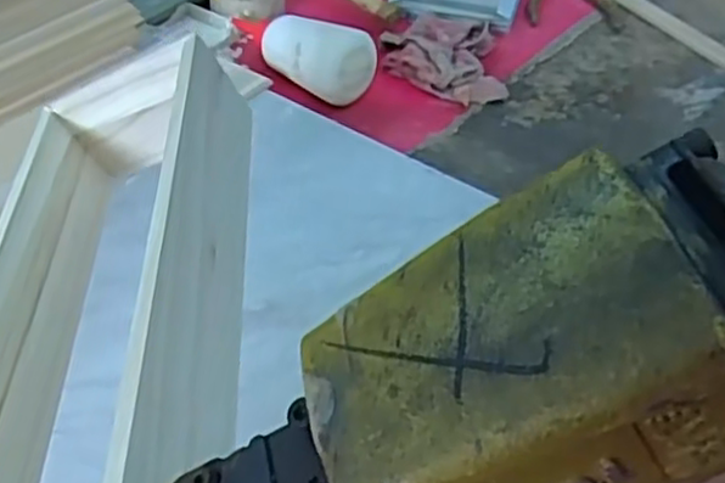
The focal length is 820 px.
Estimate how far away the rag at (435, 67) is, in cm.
74.7
